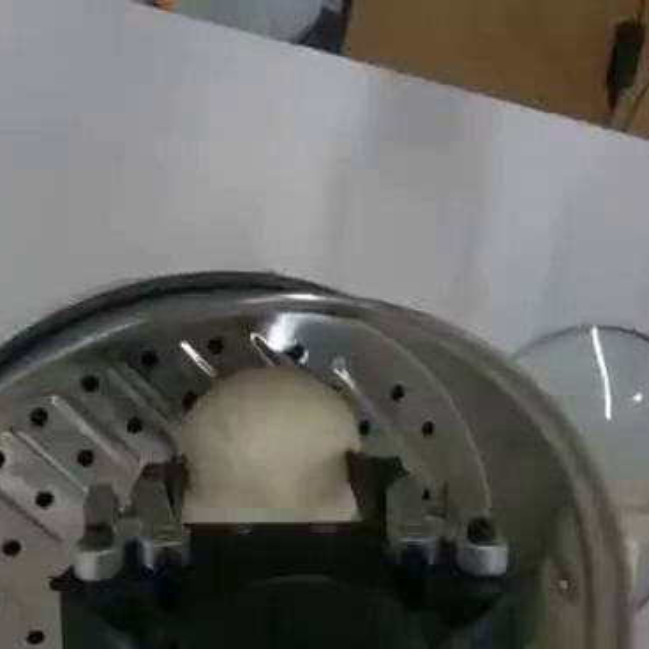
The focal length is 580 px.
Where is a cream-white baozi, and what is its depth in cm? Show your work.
Position in the image: (265, 441)
Edges: (180, 446), (360, 443)
Span in the image = √((360 - 180)² + (446 - 443)²) = 180 px
True span ≈ 6.6 cm
Depth = focal length × true span / span in the image = 580 × 6.6 / 180 = 21.3 cm
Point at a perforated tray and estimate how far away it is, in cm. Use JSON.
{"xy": [29, 478], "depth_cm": 22.4}
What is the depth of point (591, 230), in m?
0.460
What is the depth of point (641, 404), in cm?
48.8
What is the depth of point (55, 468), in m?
0.226
